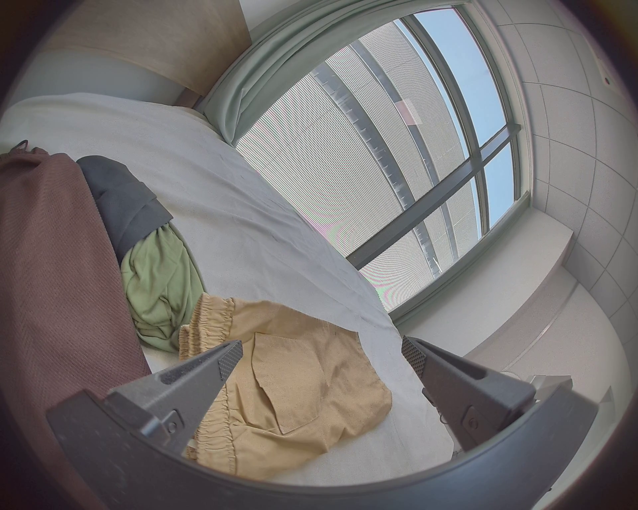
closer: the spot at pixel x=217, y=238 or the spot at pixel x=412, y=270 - The spot at pixel x=217, y=238.
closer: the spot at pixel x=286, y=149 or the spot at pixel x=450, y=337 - The spot at pixel x=286, y=149.
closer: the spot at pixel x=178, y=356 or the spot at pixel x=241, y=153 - The spot at pixel x=178, y=356.
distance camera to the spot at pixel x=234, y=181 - 0.50 m.
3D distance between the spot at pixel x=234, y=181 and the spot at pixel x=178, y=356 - 0.53 m.
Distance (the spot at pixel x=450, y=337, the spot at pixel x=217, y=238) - 2.24 m.
